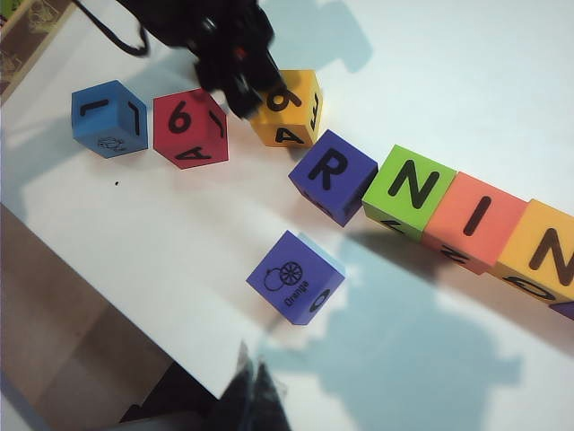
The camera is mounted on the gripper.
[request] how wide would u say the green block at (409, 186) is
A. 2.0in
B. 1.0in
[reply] A. 2.0in
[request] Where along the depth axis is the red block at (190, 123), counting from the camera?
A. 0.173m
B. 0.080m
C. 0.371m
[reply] C. 0.371m
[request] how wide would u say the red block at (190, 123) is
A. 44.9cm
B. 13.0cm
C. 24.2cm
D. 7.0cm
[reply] D. 7.0cm
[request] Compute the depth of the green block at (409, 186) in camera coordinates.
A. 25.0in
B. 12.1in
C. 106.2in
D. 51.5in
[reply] B. 12.1in
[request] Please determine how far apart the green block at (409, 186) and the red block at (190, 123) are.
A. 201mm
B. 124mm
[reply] A. 201mm
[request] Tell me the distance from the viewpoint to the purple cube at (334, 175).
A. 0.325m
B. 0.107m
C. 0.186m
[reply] A. 0.325m
